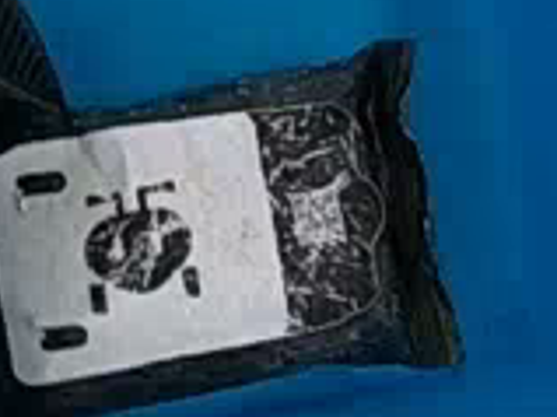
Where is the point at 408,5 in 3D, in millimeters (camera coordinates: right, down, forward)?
(40, -61, 235)

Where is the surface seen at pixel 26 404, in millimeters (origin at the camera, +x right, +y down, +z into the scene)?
(-57, 45, 173)

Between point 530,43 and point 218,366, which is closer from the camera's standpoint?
point 218,366

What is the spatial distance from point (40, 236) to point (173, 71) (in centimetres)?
6.5

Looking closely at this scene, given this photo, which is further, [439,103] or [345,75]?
[439,103]

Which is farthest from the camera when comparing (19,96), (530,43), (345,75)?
(530,43)

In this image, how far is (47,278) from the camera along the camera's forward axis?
0.571ft

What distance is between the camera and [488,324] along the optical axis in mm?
230

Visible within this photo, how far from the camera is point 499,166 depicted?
0.23 metres

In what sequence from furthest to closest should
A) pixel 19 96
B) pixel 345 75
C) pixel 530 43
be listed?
pixel 530 43 > pixel 345 75 > pixel 19 96

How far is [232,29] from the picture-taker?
8.73 inches

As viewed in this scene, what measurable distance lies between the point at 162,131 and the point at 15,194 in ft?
0.12

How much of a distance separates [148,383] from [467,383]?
91 millimetres

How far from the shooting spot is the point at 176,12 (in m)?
0.22

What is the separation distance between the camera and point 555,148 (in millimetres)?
218

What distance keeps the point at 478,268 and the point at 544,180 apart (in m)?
0.03

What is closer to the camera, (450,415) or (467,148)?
(450,415)

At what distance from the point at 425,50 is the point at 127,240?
113mm

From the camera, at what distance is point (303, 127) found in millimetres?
187

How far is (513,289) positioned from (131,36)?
0.442 feet

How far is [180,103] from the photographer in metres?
0.18

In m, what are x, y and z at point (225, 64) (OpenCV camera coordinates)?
(-0.014, -0.040, 0.220)

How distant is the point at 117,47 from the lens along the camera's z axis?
0.21 m
